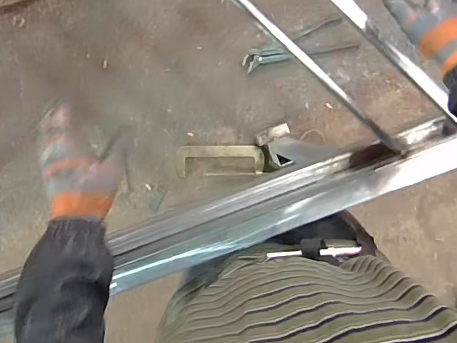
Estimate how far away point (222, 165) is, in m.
1.474
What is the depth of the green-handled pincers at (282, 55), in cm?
145.4
